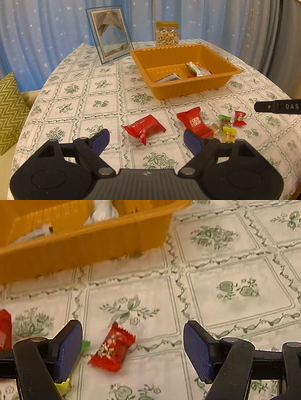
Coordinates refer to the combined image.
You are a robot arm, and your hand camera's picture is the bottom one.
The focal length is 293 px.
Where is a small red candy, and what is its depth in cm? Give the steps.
Pixel: (112, 348)
Endpoints: (102, 343), (125, 357)
Size in pixels = √((125 - 102)² + (357 - 343)²) = 27 px
Physical size ≈ 2.0 cm
Distance from the camera = focal length × physical size / size in pixels = 293 × 2.0 / 27 = 21.7 cm
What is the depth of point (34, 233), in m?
0.356
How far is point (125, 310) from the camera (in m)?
0.263
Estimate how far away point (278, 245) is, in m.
0.283
